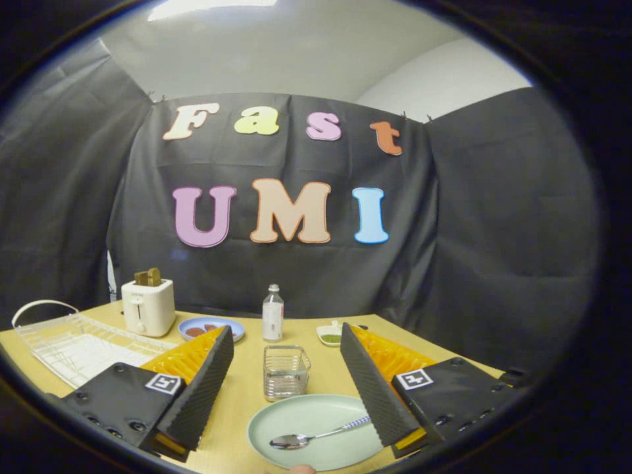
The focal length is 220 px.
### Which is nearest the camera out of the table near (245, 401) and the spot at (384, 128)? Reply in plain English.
That's the table near (245, 401).

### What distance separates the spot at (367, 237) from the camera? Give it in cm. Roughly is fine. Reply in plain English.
Depth: 105 cm.

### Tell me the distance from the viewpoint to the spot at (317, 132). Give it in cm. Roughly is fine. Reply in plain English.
Somewhere near 106 cm.

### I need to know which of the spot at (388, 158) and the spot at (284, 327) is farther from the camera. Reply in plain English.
That would be the spot at (388, 158).

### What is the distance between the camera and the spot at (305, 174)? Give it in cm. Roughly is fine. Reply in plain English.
Roughly 101 cm from the viewpoint.

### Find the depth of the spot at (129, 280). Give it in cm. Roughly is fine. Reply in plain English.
71 cm, roughly.

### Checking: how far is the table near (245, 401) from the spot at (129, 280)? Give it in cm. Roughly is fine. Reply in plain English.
Close to 89 cm.

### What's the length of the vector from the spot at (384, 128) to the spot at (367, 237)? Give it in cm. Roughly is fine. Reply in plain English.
It's about 84 cm.

